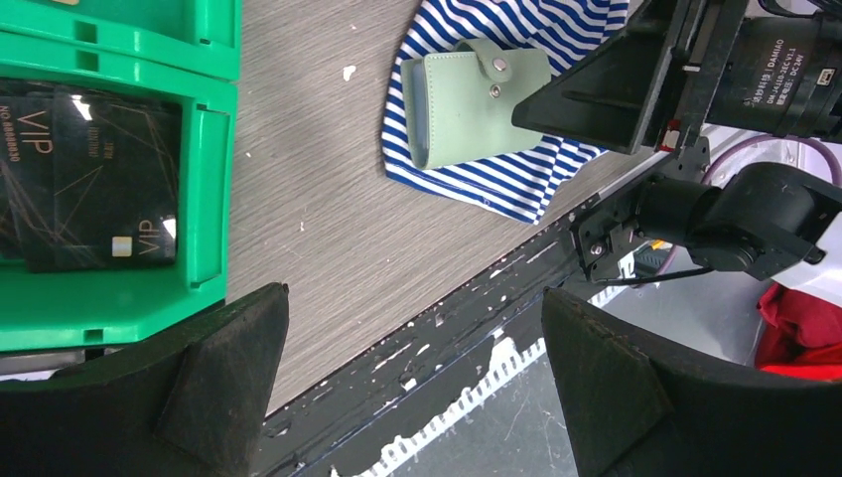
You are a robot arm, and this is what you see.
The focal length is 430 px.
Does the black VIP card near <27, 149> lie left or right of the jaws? left
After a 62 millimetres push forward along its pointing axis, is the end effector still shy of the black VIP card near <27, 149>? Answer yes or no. Yes
